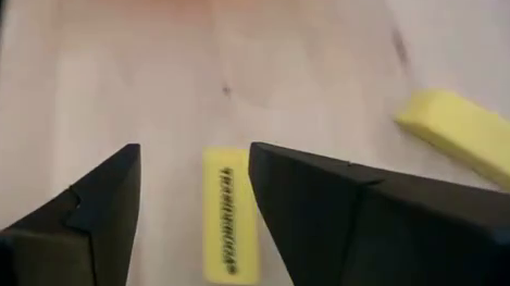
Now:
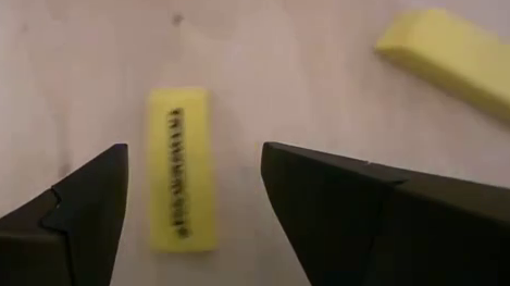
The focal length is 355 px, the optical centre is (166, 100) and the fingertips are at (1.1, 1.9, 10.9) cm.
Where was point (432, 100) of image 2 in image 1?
[446, 169]
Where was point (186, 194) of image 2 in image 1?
[234, 238]
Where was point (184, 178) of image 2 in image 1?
[233, 226]
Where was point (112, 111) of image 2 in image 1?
[174, 165]
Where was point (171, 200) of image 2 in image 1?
[222, 242]
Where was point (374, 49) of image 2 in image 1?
[395, 121]
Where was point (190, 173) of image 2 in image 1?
[237, 221]
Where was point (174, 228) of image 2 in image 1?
[225, 265]
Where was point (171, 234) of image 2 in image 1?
[223, 269]
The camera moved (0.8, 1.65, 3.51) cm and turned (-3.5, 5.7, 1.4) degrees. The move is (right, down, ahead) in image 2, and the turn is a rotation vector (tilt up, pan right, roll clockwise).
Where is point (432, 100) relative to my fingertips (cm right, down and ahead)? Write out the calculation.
Match in image 1: (446, 169)
Lens distortion: small
Without the rotation = (446, 169) rotated by (3.5, -5.7, -1.4) degrees = (392, 137)
Disparity in x = 392 - 432 = -40 px
Pixels from centre = 392 - 166 = 226 px
Depth = (focal length * move right - pixels from centre * move ahead) / disparity = (355 * 0.8 - 226 * 3.51) / (-40) = (284 - 793.26) / (-40) = -509.26 / (-40) = 12.7 cm
Right of the camera = (x - centre x) * depth / focal length = (432 - 166) * 12.7 / 355 = 9.5 cm
Down from the camera = (y - centre y) * depth / focal length = (100 - 100) * 12.7 / 355 = 0.0 cm
Offset = (right, down, depth) - fingertips = (9.5, 0.0, 12.7) - (1.1, 1.9, 10.9) = (8.4, -1.9, 1.8) cm
Would the fingertips close on that exact spot? no
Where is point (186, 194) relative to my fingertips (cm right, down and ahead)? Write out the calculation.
Match in image 1: (234, 238)
Lens distortion: small
Without the rotation = (234, 238) rotated by (3.5, -5.7, -1.4) degrees = (200, 211)
Disparity in y = 211 - 194 = 17 px
Pixels from centre = 211 - 100 = 111 px
Depth = (focal length * move down - pixels from centre * move ahead) / disparity = (355 * 1.65 - 111 * 3.51) / 17 = (585.75 - 389.61) / 17 = 196.14 / 17 = 11.5 cm
Right of the camera = (x - centre x) * depth / focal length = (186 - 166) * 11.5 / 355 = 0.6 cm
Down from the camera = (y - centre y) * depth / focal length = (194 - 100) * 11.5 / 355 = 3.0 cm
Offset = (right, down, depth) - fingertips = (0.6, 3.0, 11.5) - (1.1, 1.9, 10.9) = (-0.5, 1.1, 0.6) cm
Would the fingertips close on that exact spot? maybe
